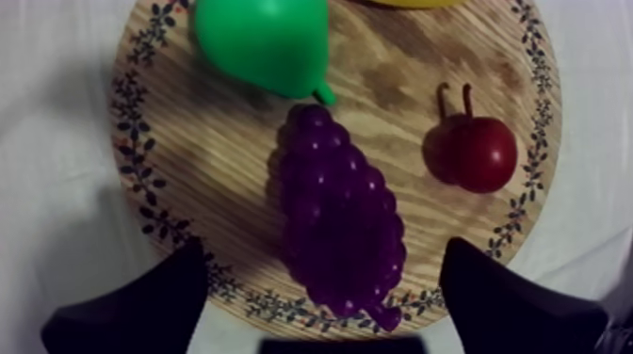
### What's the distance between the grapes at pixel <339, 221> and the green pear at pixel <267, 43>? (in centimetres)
9.4 cm

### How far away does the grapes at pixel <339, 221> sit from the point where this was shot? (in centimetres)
18.4 cm

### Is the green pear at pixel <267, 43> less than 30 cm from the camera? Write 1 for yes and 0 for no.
1

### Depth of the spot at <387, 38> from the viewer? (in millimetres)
223 mm

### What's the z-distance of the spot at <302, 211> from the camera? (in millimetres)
183 mm

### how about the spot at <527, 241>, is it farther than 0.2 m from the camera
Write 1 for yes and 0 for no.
1

